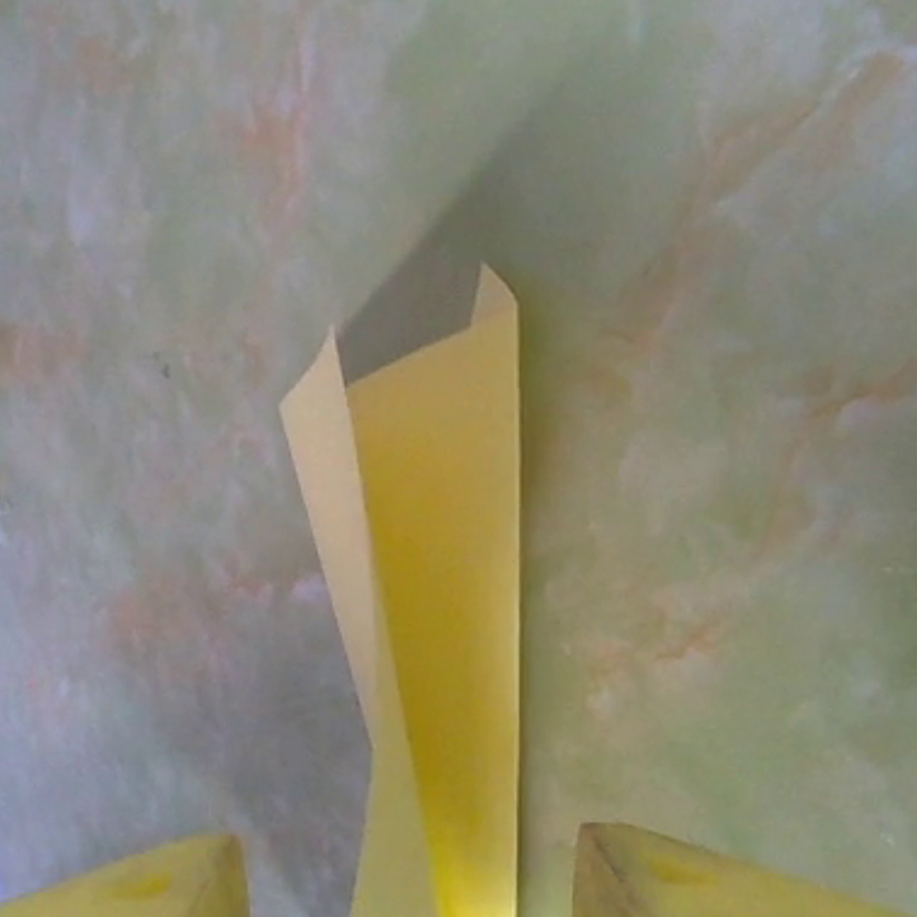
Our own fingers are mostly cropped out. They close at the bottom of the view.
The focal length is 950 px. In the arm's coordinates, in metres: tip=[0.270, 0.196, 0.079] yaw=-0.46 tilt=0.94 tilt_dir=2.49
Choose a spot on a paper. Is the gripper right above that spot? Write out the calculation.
Paper: at (411, 454)
Where the gripper would land: (797, 676)
Offset right in the image: about -0.076 m
Offset up in the image: about 0.020 m
Image right, in the arm's axes = (cos(yaw), sin(yaw)) = (cos(-0.46), sin(-0.46)) = (0.896, -0.444)
Image up, in the arm's axes = (-sin(yaw), cos(yaw)) = (0.444, 0.896)
Move = offset right * image right + offset up * image up = -0.076 * (0.896, -0.444) + 0.020 * (0.444, 0.896) = (-0.059, 0.052) m
Goal = tip + move = (0.270, 0.196) + (-0.059, 0.052) = (0.211, 0.248) m
Distance to move = sqrt((-0.059)^2 + 0.052^2) = 0.079 m
Lined up (within 0.02 m)? 0.079 >= 0.02, so no
